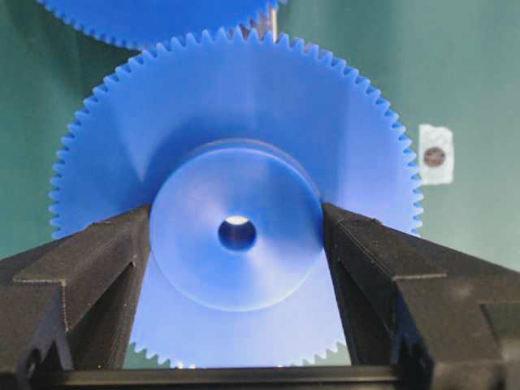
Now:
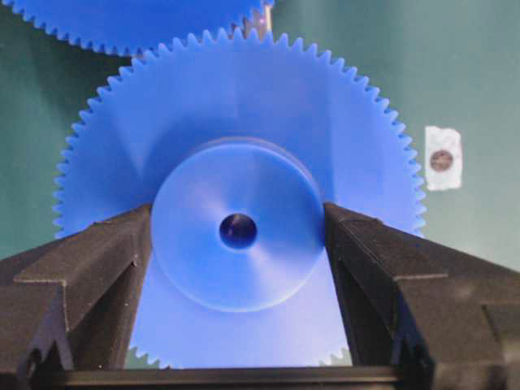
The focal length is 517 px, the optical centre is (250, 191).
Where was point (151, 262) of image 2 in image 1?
moved
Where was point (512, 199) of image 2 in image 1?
[501, 196]
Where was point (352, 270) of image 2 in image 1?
on the gripper
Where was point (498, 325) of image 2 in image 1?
on the gripper
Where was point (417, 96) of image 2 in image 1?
[412, 95]
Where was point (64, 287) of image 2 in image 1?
on the gripper
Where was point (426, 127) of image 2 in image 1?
[420, 126]
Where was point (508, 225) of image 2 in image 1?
[497, 221]
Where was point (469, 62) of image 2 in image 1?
[461, 65]
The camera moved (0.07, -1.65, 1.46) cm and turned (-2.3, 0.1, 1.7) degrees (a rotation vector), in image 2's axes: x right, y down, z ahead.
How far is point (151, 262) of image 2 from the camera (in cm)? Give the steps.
In image 1: it moved, so can't triangulate
Depth by eye: about 16.0 cm
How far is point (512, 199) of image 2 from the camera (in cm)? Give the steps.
In image 1: (501, 196)
Lens distortion: small
Without the rotation = (501, 196) rotated by (2.3, -0.1, -1.7) degrees = (500, 168)
Disparity in y = 168 - 199 = -31 px
Pixels from centre = 168 - 191 = -23 px
Depth = (focal length * move down - pixels from centre * move ahead) / disparity = (517 * (-1.65) - (-23) * 1.46) / (-31) = (-853.05 - (-33.58)) / (-31) = -819.47 / (-31) = 26.4 cm
